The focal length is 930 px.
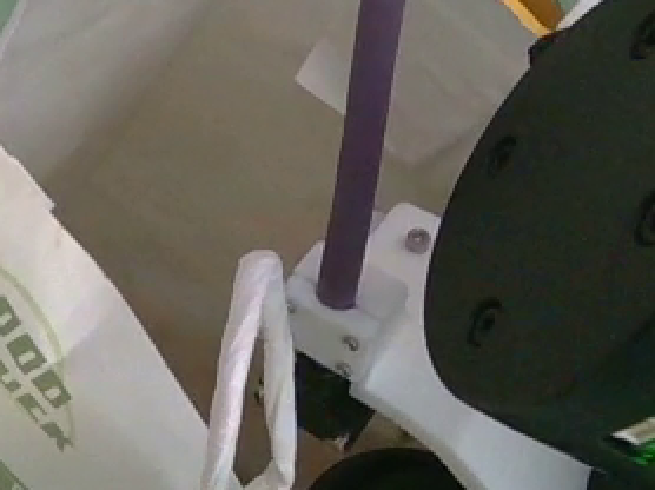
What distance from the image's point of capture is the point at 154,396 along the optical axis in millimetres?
154

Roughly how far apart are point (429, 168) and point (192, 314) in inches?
5.15

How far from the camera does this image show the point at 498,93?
24.0 cm

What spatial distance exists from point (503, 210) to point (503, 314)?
0.017m

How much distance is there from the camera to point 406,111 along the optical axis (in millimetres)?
255

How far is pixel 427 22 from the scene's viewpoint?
0.782 ft

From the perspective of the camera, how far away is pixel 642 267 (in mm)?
98

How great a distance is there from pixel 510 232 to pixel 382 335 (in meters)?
0.072

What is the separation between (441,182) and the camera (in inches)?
10.20

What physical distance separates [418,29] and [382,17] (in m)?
0.097

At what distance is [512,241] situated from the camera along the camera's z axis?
12.2cm

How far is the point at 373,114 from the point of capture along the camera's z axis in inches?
6.09

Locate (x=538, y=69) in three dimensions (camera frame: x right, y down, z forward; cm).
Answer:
(2.9, -2.5, 13.5)

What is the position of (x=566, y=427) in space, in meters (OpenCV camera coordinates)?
(0.026, 0.020, 0.106)

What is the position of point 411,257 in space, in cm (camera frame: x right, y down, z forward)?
(1.7, 0.3, 20.6)

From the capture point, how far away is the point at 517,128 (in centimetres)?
13.3

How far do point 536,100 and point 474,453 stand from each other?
81 millimetres
